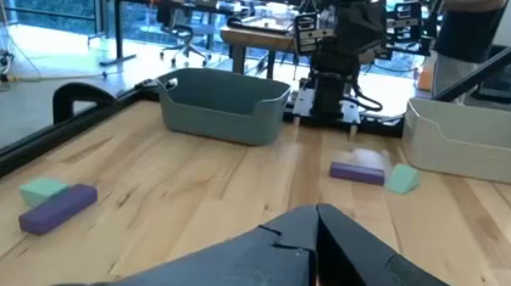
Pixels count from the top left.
If the small cube seen at (42, 220) were slid right in the camera's view with the gripper held still, would the two get closer? Answer: yes
Coming at the small cube seen at (42, 220) from the side opposite the gripper: is that from the left or right in the image? Answer: left
